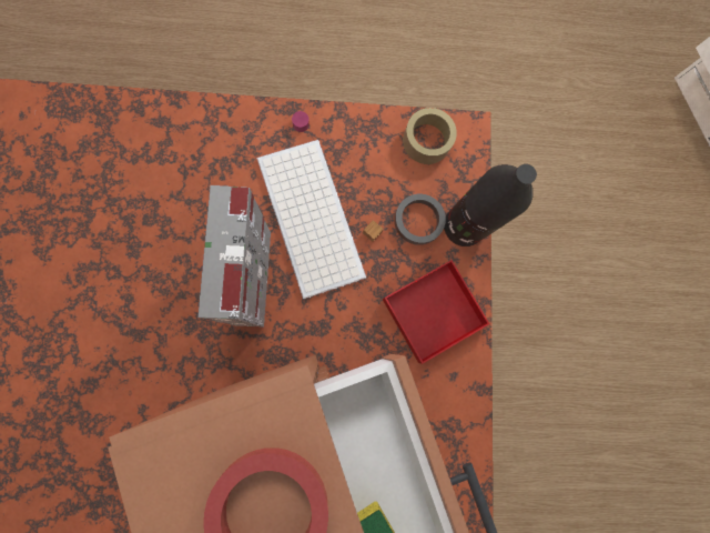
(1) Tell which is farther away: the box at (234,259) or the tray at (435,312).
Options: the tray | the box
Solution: the tray
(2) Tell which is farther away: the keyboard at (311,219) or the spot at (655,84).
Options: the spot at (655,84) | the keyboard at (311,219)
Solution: the spot at (655,84)
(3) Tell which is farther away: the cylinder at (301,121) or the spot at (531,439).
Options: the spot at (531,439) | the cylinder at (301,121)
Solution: the spot at (531,439)
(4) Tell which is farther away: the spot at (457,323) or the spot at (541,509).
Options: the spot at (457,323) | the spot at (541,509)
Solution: the spot at (541,509)
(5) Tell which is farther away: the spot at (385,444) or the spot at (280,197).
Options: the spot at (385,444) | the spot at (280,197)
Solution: the spot at (280,197)
